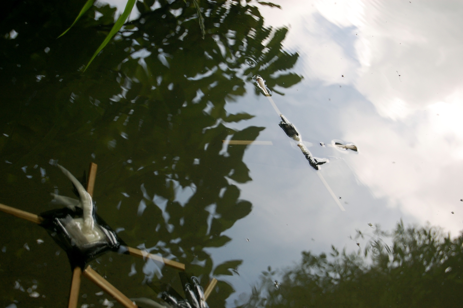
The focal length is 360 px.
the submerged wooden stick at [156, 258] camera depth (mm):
492
